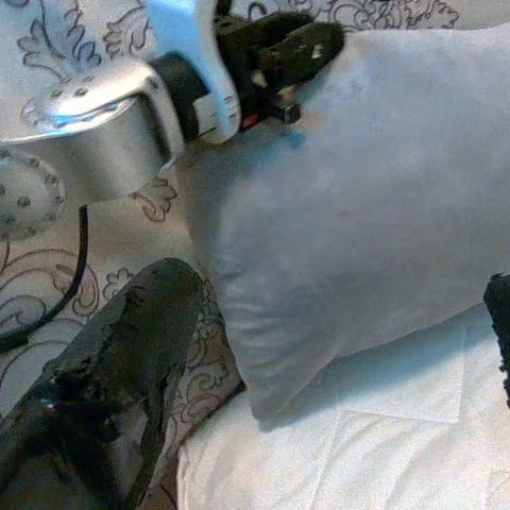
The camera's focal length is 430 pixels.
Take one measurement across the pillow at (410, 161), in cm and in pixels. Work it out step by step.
Actual size: about 20.8 cm
Edge pixels: (356, 33), (472, 305)
Apparent size = sqrt((472 - 356)^2 + (305 - 33)^2) = 296 px
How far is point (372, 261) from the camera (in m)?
0.271
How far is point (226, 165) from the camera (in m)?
0.273
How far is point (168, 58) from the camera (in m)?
0.224
